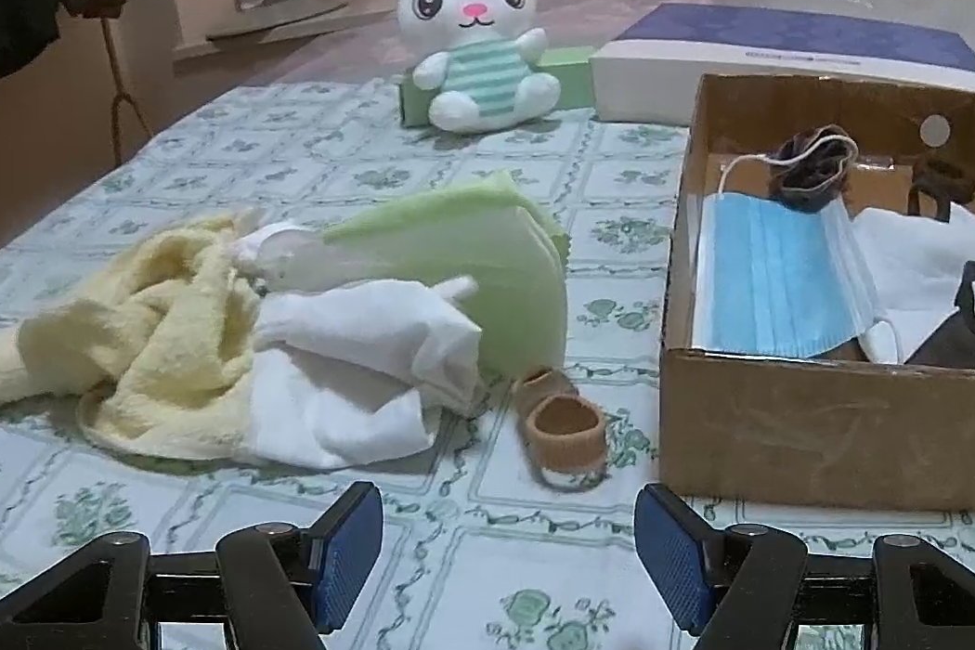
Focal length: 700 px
Would a gripper nudging the yellow towel at (149, 336) straight to the image's vertical midline push it left or right?
(A) right
(B) left
Answer: (A)
Of the statements the white plush bunny is nearer or the blue face mask is nearer, regarding closeness to the lens, which one holds?
(A) the white plush bunny is nearer
(B) the blue face mask is nearer
Answer: (B)
If a ripple spread out evenly in all directions from the camera, which object would it pass first, the white plush bunny or the blue face mask?
(A) the blue face mask
(B) the white plush bunny
Answer: (A)
Counting pixel columns from the left edge, does the white plush bunny sit in a lower-numbered column than the blue face mask?
(A) yes
(B) no
Answer: (A)
If the white plush bunny started tipping sideways toward the blue face mask, which side of the white plush bunny, right or left as the camera sees it, would need a brace?
(A) right
(B) left
Answer: (A)
Would a person facing the camera need to reach to their left to get the yellow towel at (149, 336)?
(A) yes
(B) no
Answer: (B)
